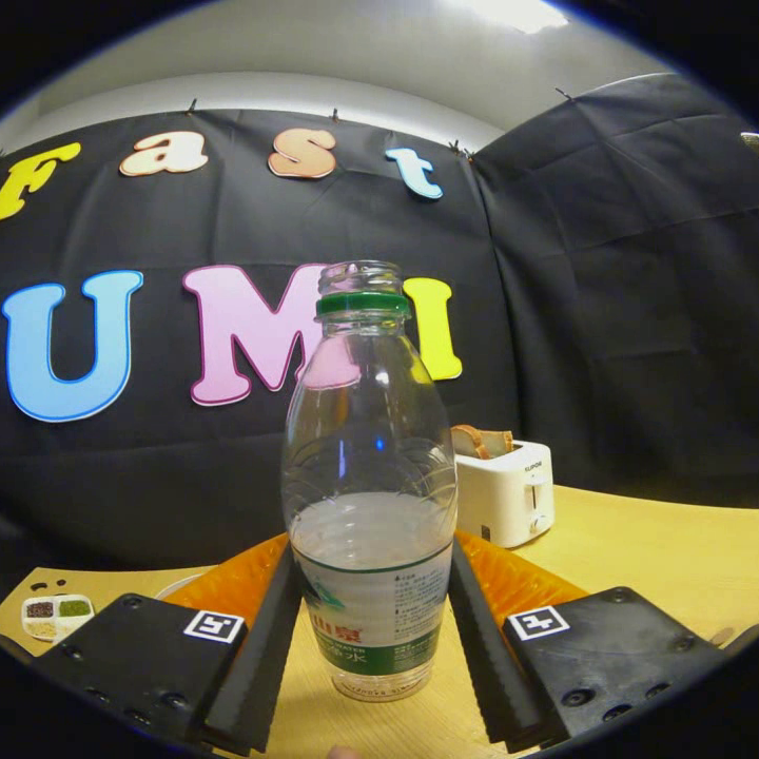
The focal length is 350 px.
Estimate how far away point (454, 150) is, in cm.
103.1
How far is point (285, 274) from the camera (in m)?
0.66
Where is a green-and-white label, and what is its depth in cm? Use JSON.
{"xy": [376, 607], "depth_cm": 9.3}
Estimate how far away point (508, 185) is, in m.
0.97
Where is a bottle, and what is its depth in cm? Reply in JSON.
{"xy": [367, 451], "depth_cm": 9.8}
